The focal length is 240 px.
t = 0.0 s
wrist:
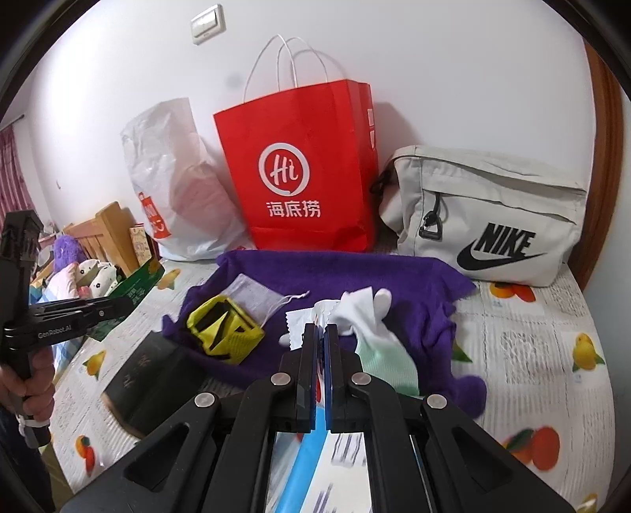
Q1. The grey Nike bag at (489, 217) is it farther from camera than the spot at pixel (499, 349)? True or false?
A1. true

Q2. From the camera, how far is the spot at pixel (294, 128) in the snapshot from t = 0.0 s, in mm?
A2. around 290 mm

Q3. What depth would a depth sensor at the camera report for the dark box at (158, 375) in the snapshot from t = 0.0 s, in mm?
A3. around 193 mm

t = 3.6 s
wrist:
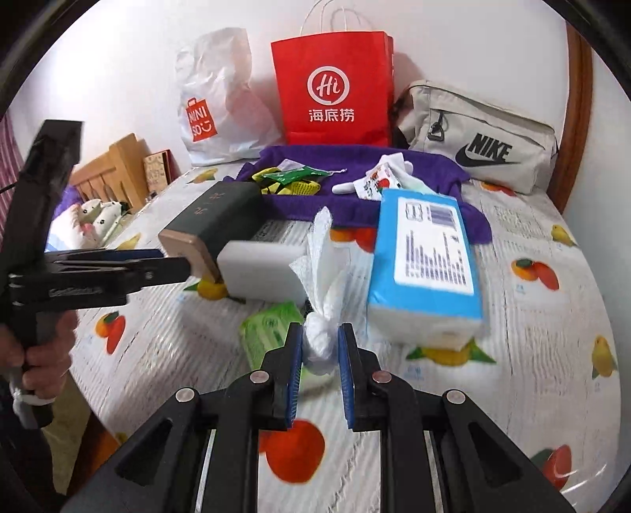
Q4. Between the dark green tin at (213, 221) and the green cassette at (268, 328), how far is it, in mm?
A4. around 132 mm

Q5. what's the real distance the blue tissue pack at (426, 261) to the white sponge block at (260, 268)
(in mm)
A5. around 140 mm

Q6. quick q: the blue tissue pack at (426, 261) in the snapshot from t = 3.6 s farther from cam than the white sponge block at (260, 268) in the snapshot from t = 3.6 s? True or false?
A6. false

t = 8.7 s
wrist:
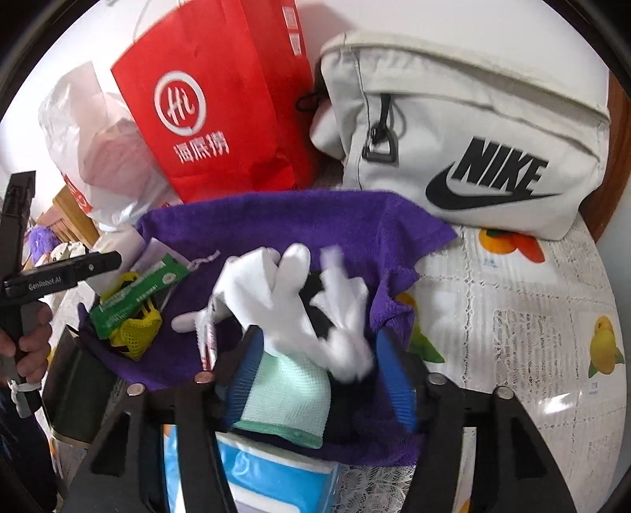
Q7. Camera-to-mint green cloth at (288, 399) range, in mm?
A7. around 112 mm

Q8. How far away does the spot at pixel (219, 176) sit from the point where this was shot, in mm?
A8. around 272 mm

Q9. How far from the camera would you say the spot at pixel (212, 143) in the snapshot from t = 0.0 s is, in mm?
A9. around 465 mm

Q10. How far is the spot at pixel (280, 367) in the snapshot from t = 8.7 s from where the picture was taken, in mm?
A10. around 125 mm

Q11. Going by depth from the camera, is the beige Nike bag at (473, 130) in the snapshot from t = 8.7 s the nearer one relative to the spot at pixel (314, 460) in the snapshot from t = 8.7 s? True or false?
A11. false

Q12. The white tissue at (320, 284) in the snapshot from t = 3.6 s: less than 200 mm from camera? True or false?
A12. true

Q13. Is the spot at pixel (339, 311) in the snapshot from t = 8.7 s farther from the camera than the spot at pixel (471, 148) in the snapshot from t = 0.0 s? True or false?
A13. false

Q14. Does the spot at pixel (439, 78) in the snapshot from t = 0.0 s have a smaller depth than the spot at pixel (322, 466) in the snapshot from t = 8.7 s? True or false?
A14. false

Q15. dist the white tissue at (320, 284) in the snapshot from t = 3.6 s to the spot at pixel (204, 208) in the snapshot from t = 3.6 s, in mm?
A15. around 202 mm

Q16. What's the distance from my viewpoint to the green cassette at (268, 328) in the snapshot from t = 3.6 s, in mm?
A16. around 182 mm

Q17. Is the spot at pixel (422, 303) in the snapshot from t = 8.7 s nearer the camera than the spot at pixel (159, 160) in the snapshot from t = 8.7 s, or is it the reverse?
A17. the spot at pixel (422, 303) in the snapshot from t = 8.7 s

